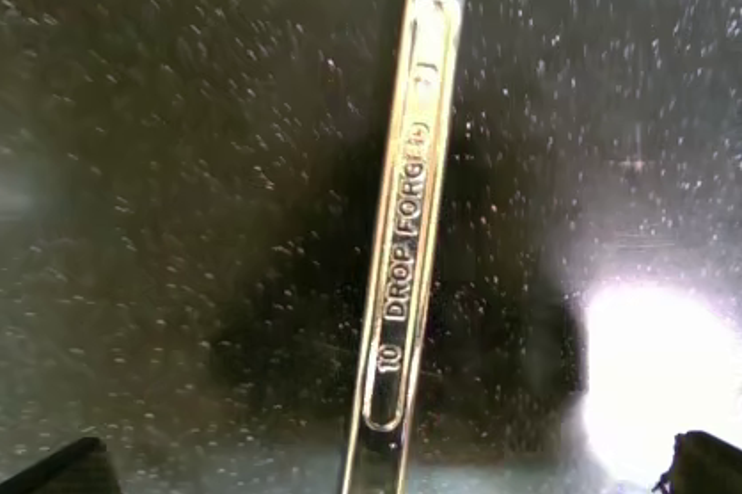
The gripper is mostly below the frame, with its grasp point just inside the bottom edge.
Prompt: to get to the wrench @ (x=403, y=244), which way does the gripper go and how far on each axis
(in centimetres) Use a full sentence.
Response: The move that takes the tool tip to the wrench @ (x=403, y=244), in its own frame, is 0.3 centimetres right, 2.6 centimetres up and 3.6 centimetres forward.

